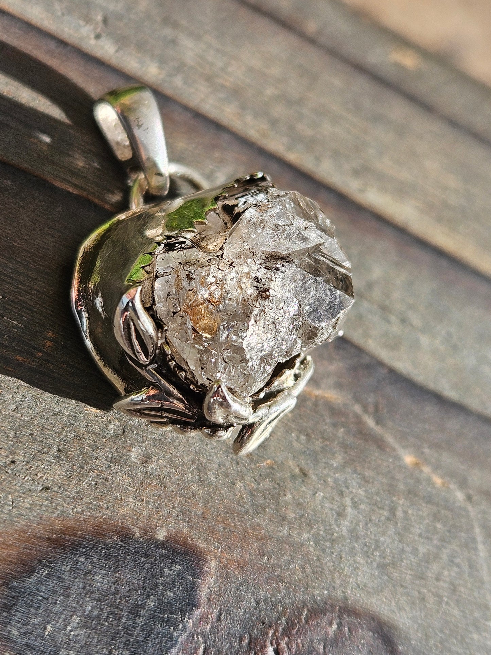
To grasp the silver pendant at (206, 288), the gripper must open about 2.5 cm.
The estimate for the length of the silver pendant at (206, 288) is 3.5 cm.
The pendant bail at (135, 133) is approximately 0.6 cm in width.
